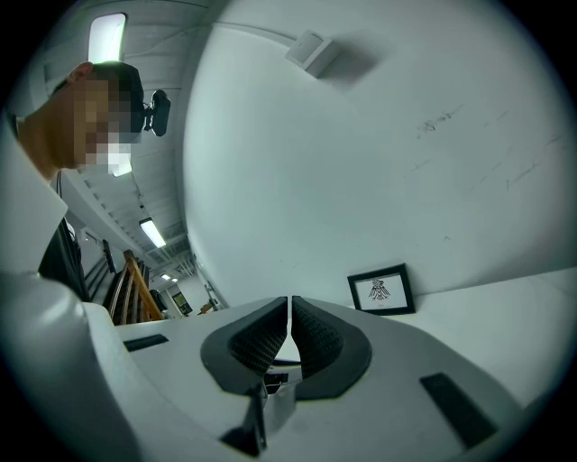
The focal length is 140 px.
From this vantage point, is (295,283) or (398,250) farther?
(295,283)

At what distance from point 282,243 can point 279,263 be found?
0.395ft

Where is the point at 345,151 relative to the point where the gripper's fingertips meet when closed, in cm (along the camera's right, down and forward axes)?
(12.6, -21.5, 13.3)

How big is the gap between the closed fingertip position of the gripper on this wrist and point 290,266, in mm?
419

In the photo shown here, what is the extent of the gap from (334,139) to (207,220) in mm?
1130

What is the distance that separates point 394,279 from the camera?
0.818 ft

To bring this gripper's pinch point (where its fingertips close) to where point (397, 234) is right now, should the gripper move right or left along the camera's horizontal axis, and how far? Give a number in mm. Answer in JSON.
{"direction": "right", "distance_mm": 232}

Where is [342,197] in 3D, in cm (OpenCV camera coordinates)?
(12.3, -7.6, 28.6)

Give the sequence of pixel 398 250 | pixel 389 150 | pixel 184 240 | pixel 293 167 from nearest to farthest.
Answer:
pixel 389 150 < pixel 398 250 < pixel 293 167 < pixel 184 240

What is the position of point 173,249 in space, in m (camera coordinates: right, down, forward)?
(-3.169, 0.512, 3.150)

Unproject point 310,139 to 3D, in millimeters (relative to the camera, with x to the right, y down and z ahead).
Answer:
(55, -210, 275)

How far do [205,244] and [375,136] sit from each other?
182.8 centimetres

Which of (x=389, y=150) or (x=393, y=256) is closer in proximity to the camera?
(x=389, y=150)

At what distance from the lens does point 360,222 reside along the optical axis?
0.918 ft

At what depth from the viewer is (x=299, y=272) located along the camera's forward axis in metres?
0.494

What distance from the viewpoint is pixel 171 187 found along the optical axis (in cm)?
169.6

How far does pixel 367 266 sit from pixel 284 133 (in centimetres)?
39.8

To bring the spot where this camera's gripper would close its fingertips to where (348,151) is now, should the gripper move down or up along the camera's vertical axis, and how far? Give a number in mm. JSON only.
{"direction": "up", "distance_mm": 214}

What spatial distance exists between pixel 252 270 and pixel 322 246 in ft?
1.798

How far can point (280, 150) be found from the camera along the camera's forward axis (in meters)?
0.338

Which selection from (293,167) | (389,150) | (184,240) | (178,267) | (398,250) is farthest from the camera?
(178,267)

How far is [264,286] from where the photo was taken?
0.780 meters

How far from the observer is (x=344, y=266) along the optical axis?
0.351 meters

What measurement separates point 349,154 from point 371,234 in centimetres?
17.4

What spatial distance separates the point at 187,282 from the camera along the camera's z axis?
4532mm

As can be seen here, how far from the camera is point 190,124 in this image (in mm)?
666
